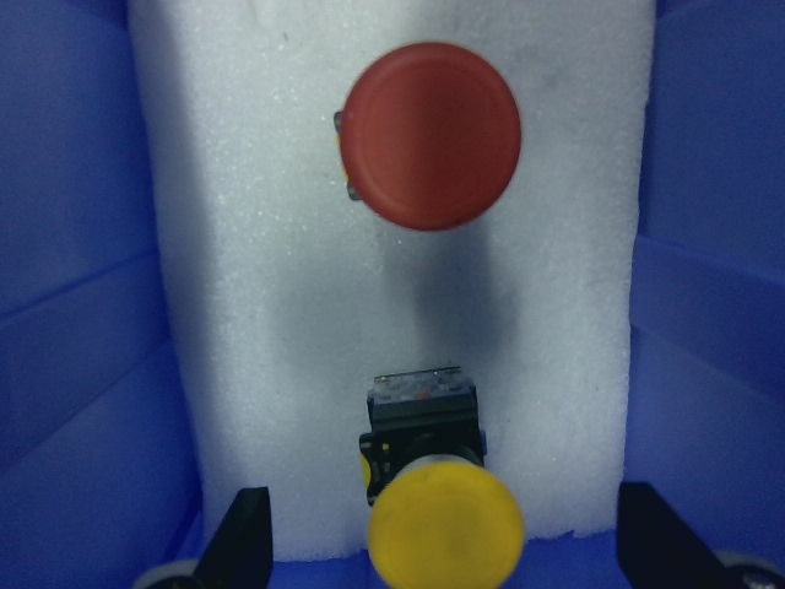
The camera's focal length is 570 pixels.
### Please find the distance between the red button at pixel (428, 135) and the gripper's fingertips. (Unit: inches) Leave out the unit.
4.0

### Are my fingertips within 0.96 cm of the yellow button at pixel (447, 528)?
No

